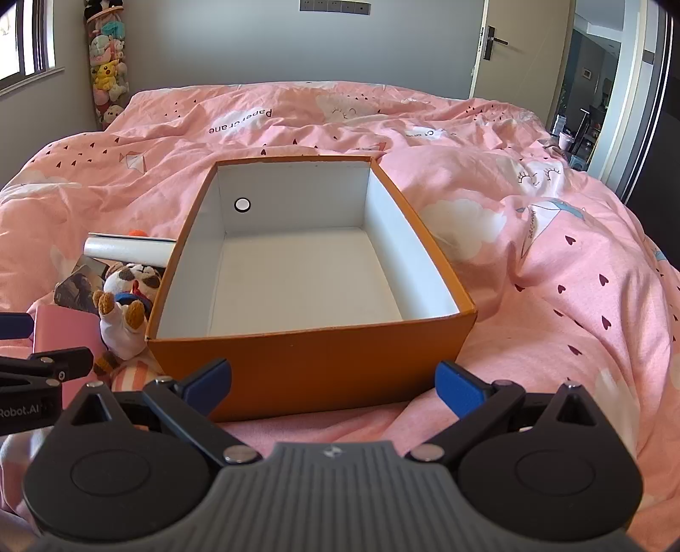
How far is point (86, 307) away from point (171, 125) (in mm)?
641

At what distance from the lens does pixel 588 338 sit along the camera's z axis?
216 mm

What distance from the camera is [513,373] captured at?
0.631ft

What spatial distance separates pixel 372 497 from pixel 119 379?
256mm

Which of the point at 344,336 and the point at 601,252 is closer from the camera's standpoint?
the point at 344,336

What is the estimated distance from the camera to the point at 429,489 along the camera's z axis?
0.148 feet

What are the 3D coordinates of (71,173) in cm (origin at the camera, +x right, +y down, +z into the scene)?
(-54.9, -23.5, 46.7)

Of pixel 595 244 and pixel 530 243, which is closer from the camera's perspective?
pixel 595 244

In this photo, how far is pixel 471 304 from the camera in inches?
8.03

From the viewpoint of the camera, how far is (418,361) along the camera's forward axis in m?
0.219

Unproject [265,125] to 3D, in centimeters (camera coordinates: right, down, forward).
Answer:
(-16.9, -39.8, 71.0)

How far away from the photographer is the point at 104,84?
132.3 centimetres

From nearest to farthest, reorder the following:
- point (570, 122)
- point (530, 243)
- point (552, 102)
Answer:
point (530, 243), point (552, 102), point (570, 122)

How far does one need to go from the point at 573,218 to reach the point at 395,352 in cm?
31.1

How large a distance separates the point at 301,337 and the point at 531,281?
294 millimetres

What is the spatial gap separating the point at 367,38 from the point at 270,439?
2.179 meters

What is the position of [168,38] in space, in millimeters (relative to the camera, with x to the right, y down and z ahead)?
(-1065, -1598, 1374)

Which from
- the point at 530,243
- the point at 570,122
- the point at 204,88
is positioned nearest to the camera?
the point at 530,243

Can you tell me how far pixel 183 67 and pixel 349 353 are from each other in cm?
222.9

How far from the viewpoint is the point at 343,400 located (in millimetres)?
239

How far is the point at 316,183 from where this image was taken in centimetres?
42.7

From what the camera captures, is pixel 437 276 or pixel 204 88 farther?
pixel 204 88

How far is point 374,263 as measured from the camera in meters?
0.419
